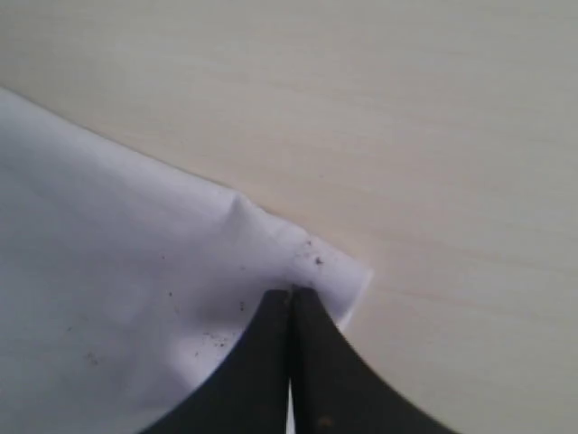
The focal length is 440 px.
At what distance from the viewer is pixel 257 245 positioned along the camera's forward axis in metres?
0.124

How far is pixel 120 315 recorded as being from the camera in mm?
138

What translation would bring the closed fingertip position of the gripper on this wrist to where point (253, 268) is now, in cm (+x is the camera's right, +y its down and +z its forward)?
(-0.9, -1.3, 0.5)

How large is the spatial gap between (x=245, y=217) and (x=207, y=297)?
27 mm

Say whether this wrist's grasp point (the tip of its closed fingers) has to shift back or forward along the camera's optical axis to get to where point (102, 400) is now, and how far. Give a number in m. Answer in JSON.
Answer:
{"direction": "forward", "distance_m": 0.028}

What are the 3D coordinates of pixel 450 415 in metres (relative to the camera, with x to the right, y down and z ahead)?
(0.048, 0.064, 0.133)

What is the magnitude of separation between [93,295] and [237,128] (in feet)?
0.225

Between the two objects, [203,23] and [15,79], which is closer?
[203,23]

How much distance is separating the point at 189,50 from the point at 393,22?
0.057 metres

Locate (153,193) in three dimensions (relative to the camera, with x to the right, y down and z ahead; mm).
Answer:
(-39, -2, 129)

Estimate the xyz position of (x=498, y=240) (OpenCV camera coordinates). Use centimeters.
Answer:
(5.5, 1.1, 11.7)

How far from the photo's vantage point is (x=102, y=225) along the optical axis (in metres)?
0.134

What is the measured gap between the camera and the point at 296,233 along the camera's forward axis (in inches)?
4.99

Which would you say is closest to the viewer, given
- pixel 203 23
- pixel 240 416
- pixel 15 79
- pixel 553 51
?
pixel 240 416

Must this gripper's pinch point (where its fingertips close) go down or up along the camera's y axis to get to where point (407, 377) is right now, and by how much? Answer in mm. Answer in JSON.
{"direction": "down", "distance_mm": 21}

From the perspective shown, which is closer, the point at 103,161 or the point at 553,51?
the point at 553,51

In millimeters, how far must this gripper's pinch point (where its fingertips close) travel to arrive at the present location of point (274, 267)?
14

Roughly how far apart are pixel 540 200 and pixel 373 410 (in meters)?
0.075

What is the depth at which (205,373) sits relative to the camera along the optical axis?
134mm

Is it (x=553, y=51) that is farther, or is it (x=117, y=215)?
(x=117, y=215)

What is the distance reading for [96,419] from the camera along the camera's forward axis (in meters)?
0.151

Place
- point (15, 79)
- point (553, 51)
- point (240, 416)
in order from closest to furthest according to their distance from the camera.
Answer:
1. point (240, 416)
2. point (553, 51)
3. point (15, 79)

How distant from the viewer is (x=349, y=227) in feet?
0.419

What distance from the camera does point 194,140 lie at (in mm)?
134

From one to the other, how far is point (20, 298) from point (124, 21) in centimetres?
9.4

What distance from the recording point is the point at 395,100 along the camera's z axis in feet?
0.383

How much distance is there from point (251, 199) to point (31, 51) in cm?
8.5
